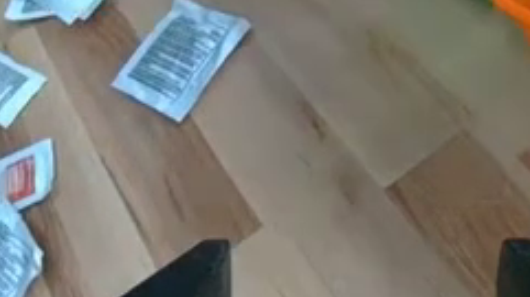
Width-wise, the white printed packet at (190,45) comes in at 56 mm.
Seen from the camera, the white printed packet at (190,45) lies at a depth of 331 mm.
